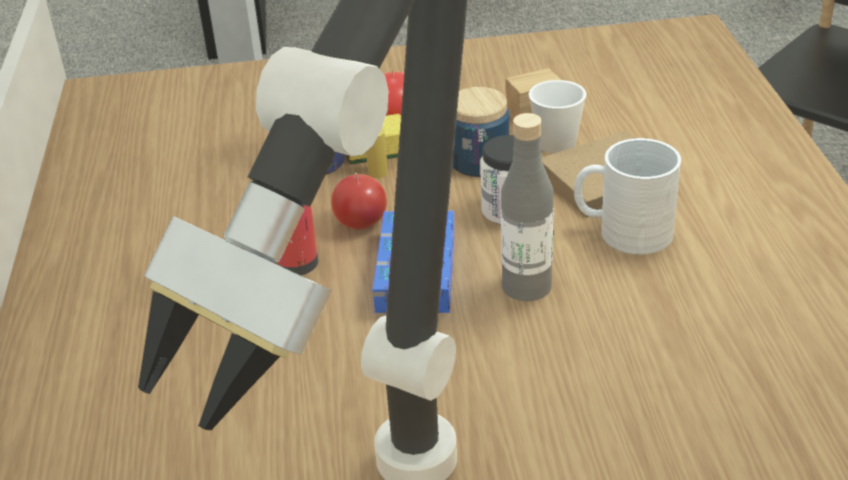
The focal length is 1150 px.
(1) How far is the mug at [635, 199] from me, looking through this camera (m)? Leave out the unit.
Solution: 1.39
(2) Depth order question: does the bottle at [527, 216] come after the spot at [461, 133] going away from the camera?
Solution: No.
(3) farther from camera: the spot at [475, 179] or the spot at [519, 153]?
Solution: spot at [475, 179]
